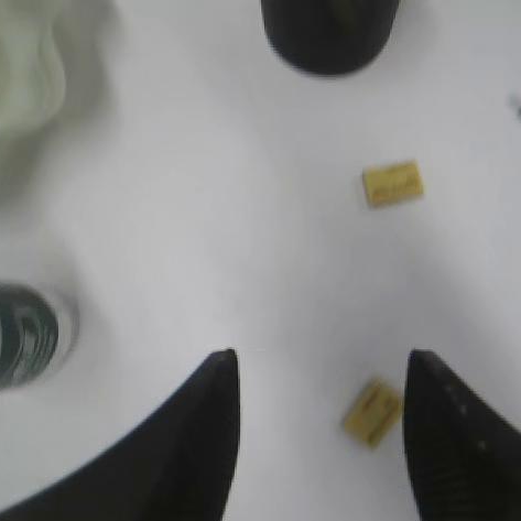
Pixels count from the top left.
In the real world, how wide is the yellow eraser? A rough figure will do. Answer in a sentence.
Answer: My estimate is 2 centimetres.
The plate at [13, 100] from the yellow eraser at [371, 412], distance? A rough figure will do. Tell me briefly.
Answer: Roughly 26 centimetres in a straight line.
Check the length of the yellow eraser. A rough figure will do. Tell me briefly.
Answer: Somewhere around 3 centimetres.
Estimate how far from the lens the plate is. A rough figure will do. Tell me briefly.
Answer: About 31 centimetres from the camera.
